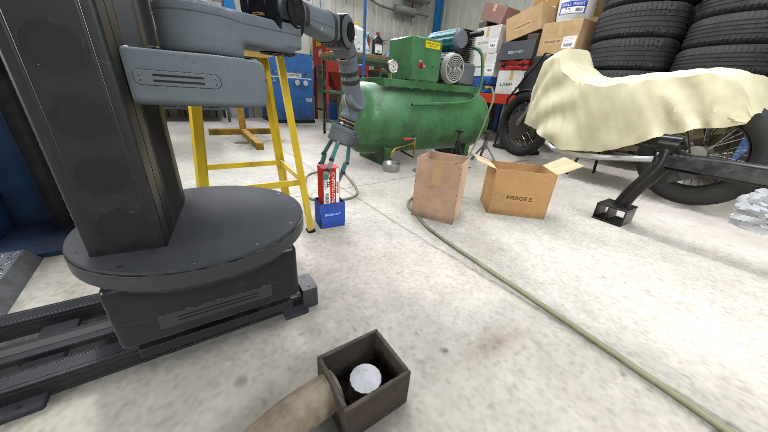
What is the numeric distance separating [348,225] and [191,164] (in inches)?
54.83

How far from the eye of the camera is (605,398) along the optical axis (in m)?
0.55

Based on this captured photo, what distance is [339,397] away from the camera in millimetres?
439

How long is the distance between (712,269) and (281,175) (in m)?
1.79

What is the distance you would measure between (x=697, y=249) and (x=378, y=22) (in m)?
5.55

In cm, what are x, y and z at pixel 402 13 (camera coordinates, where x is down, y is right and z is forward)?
(-375.5, 34.3, 510.8)

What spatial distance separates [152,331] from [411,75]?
2020 millimetres

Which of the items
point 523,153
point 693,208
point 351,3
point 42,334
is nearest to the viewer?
point 42,334

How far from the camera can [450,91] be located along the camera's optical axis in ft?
7.75

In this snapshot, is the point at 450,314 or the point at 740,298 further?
the point at 740,298

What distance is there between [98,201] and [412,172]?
1.77 meters

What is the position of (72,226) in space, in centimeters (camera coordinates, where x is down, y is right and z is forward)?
(3.8, -112.3, 99.3)

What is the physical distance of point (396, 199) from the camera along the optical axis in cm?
150.7

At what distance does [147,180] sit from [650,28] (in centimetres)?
346.7

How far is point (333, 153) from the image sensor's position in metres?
1.02

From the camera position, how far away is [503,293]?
834mm

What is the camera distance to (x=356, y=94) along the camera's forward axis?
38.81 inches

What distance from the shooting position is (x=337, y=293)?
786 mm

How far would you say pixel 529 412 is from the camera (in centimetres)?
51.9

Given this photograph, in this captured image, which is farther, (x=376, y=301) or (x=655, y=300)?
(x=655, y=300)

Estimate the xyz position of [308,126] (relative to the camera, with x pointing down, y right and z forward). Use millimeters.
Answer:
(-1302, -1098, 4006)

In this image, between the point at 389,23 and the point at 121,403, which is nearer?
the point at 121,403

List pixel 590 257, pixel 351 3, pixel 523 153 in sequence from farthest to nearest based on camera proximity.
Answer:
pixel 351 3 → pixel 523 153 → pixel 590 257
